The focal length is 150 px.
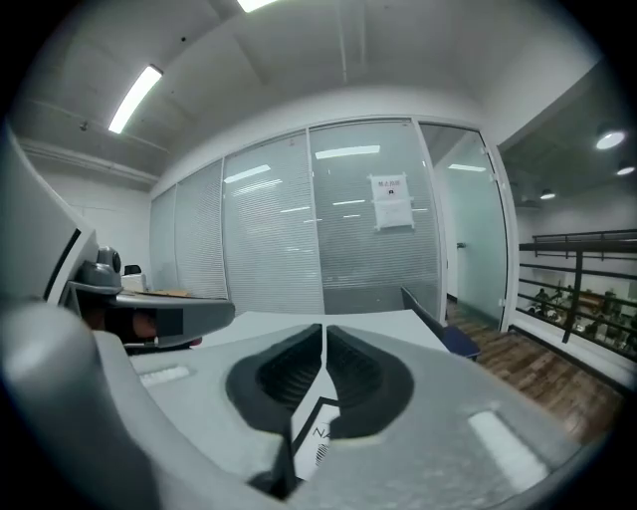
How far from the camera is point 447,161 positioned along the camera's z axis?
156.2cm

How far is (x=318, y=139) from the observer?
4.637ft

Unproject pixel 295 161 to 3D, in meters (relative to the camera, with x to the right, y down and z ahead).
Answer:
(-0.281, -0.959, 1.468)

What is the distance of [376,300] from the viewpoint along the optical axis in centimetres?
136.8

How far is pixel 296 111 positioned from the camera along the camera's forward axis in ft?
4.76

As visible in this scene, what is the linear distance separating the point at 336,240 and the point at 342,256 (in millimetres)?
161

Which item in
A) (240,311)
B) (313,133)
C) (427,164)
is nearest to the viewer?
(427,164)

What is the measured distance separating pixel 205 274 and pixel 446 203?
12.175ft

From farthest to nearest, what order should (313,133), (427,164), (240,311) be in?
(240,311), (313,133), (427,164)

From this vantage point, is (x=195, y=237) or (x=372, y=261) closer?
(x=372, y=261)

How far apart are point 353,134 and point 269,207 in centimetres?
119.1

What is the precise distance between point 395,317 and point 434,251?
37.93 inches

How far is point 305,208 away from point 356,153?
0.77 m

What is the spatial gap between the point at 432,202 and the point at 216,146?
2.86 metres

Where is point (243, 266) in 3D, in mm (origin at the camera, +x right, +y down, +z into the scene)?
(-895, 172, 1616)

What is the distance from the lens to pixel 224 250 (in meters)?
1.66

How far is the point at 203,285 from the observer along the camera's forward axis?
5.791 ft

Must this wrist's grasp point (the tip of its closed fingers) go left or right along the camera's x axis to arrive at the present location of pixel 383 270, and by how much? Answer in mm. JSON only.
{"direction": "right", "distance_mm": 589}

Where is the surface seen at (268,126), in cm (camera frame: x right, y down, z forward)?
(-67.0, -158.1, 152.5)

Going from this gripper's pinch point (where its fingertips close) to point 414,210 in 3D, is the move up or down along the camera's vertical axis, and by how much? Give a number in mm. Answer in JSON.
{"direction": "up", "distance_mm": 440}

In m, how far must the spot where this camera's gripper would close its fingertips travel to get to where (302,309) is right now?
1.51

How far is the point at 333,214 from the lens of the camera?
141.2 centimetres

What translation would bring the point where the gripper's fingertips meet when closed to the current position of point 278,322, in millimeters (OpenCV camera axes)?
(-236, 345, 681)

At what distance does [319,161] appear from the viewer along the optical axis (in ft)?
4.65

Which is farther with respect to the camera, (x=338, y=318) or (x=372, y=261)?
(x=372, y=261)

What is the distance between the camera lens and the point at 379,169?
4.321ft

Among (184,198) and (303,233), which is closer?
(303,233)
